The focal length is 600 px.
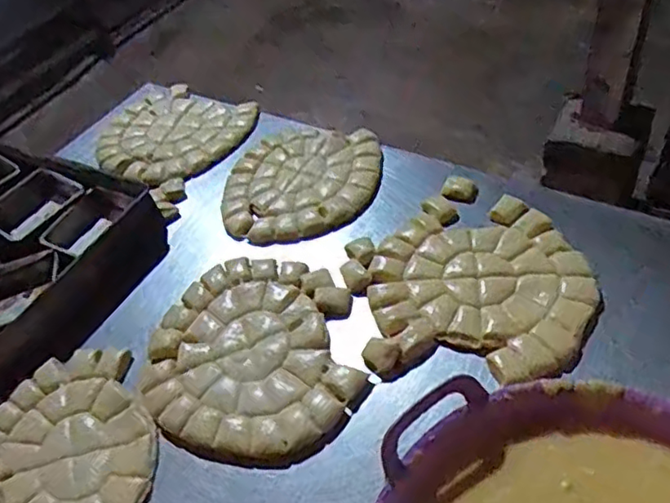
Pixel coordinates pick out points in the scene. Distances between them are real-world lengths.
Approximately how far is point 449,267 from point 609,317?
6.63 inches

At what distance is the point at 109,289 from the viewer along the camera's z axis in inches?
28.43

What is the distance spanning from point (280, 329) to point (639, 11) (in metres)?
1.160

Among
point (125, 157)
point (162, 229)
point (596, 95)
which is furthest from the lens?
point (596, 95)

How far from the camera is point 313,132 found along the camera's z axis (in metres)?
0.869

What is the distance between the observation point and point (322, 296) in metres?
0.672

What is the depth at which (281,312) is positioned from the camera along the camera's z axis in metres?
0.666

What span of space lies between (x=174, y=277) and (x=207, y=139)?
260 mm

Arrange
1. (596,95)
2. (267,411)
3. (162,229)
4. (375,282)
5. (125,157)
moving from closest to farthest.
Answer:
(267,411), (375,282), (162,229), (125,157), (596,95)

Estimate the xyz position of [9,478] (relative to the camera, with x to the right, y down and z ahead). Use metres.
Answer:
(-0.316, 0.220, 0.586)

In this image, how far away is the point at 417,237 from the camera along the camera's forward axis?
0.704 metres

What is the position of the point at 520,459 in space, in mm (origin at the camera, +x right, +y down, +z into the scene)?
(136, 153, 444)

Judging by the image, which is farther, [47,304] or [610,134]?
[610,134]

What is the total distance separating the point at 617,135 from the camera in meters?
1.478

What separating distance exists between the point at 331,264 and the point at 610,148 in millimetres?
1074

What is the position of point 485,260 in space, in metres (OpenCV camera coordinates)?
(0.167, 0.009, 0.667)

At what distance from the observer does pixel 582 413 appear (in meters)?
0.452

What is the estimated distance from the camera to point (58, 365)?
67.6 cm

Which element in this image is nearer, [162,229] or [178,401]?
[178,401]

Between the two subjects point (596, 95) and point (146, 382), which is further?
point (596, 95)

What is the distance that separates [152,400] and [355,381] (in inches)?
8.16

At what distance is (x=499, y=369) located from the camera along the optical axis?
0.581 meters

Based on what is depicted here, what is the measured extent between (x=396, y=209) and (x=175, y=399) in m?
0.358
